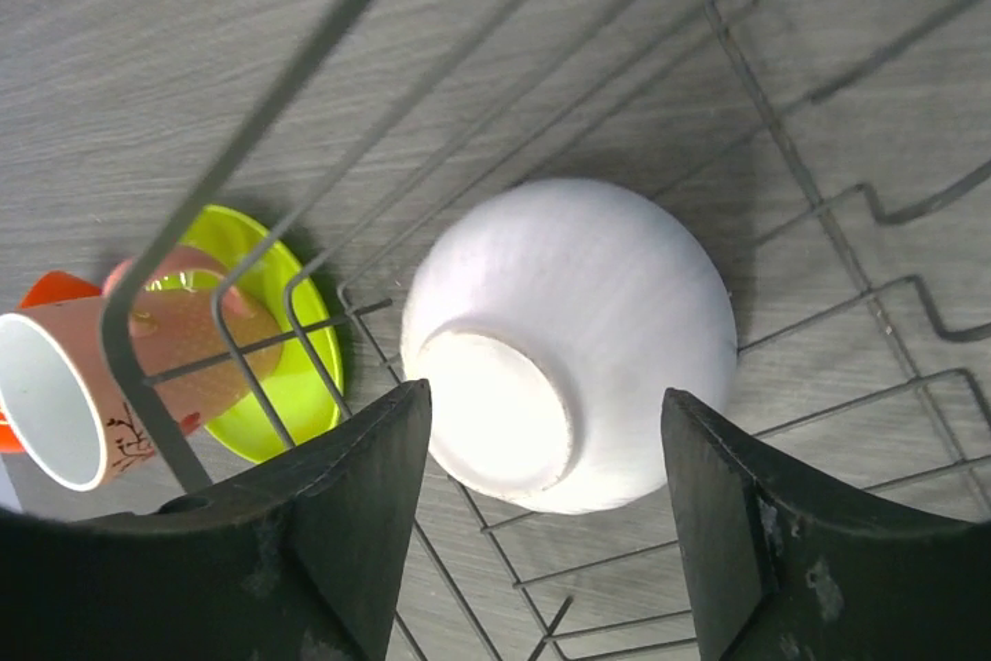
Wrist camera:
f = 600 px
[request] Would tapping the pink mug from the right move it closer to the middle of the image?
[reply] no
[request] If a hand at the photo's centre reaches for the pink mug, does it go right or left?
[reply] left
